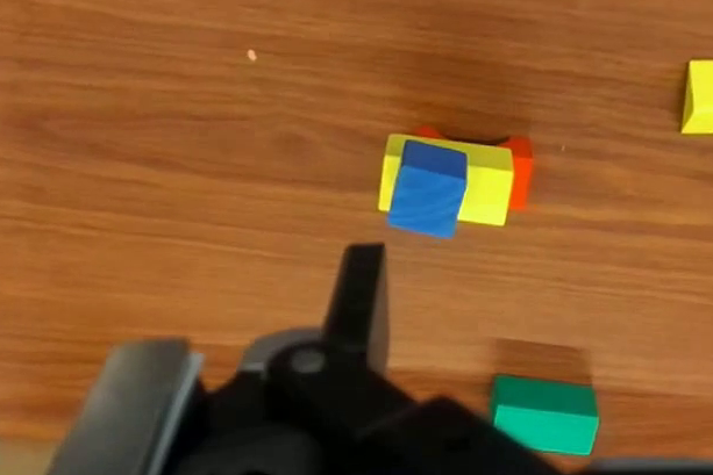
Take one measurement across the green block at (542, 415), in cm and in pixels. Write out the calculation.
Actual size ≈ 6.3 cm
Opposite edges: (491, 409), (598, 422)
Size in the image = √((598 - 491)² + (422 - 409)²) = 108 px
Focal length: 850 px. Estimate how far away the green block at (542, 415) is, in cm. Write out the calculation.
Distance from the camera = focal length · actual size / size in the image = 850 · 6.3 / 108 = 49.6 cm
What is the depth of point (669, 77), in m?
0.435
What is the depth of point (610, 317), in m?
0.499
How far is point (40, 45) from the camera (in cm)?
43.3
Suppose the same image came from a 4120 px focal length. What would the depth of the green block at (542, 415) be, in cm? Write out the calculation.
Distance from the camera = focal length · actual size / size in the image = 4120 · 6.3 / 108 = 240.3 cm
